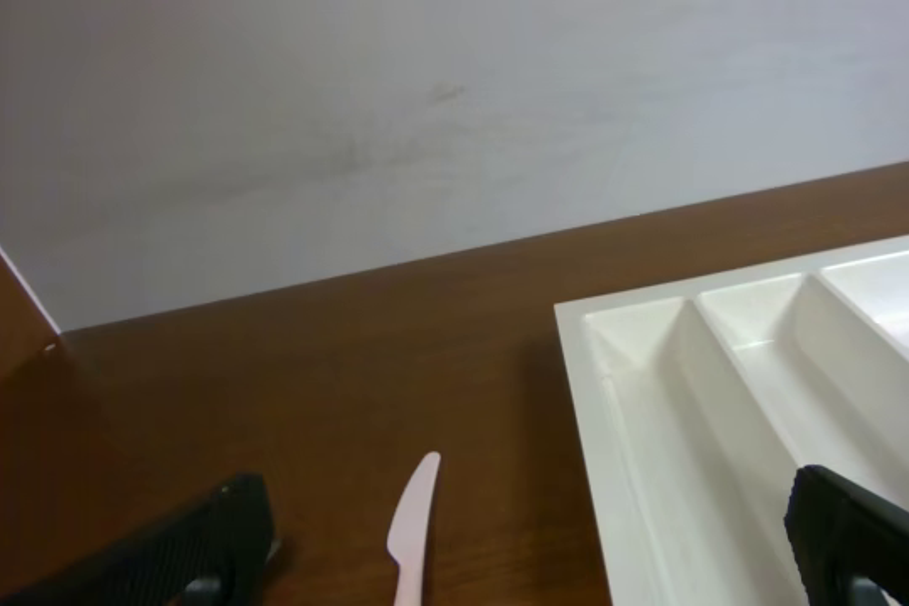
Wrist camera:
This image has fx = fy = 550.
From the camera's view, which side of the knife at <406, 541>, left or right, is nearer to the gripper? right
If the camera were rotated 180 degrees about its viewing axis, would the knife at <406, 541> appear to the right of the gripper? yes
